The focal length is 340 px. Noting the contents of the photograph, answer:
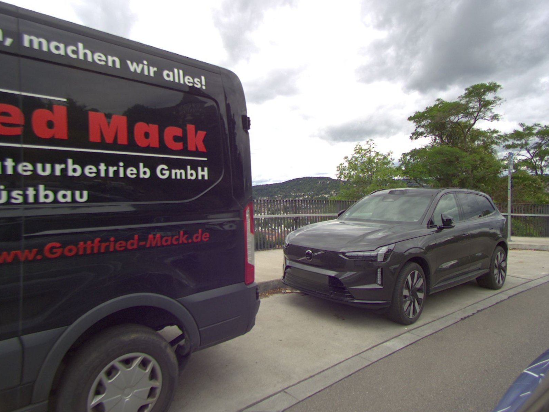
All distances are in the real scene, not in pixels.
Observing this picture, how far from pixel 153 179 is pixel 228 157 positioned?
1.97ft

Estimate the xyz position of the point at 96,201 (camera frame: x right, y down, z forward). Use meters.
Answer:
(-1.00, -0.03, 1.86)

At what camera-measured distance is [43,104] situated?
1661mm

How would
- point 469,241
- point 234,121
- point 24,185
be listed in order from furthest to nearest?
point 469,241 > point 234,121 > point 24,185

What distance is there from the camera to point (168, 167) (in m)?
2.13

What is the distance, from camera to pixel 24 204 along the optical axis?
1657 millimetres

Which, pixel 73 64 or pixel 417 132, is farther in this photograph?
pixel 417 132

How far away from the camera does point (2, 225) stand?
157 cm

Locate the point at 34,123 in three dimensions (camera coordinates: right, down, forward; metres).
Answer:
(-1.22, -0.40, 1.67)

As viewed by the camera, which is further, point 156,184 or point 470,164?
point 470,164

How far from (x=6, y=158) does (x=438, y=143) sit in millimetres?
23093

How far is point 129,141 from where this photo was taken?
6.48ft

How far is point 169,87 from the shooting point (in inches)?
83.6

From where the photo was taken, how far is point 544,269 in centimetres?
797

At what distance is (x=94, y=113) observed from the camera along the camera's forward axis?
6.21 ft

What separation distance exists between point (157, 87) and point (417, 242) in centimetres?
347

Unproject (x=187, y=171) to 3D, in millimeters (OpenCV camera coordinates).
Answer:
(-589, -221, 2277)

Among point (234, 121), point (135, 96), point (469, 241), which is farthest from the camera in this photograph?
point (469, 241)

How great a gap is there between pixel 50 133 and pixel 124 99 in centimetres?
46

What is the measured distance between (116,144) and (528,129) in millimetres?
31486

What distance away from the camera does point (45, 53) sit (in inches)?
67.7

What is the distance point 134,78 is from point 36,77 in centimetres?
51

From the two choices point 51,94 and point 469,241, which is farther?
point 469,241
